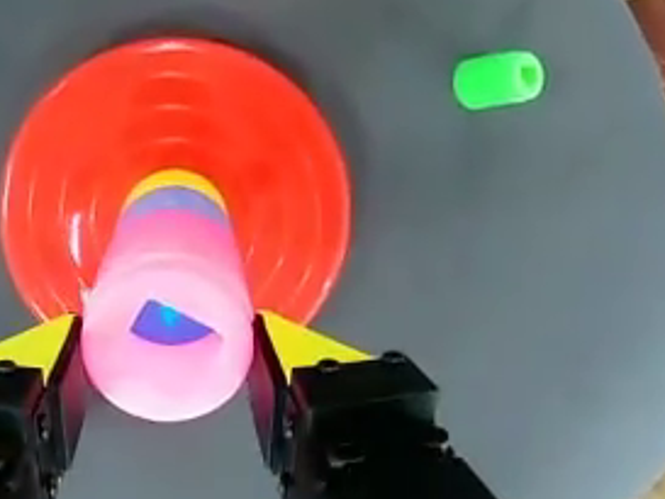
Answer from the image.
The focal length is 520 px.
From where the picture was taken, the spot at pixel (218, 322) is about 109 millimetres away.
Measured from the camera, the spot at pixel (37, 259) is 209 millimetres away.
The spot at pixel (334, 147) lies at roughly 240 millimetres from the camera.
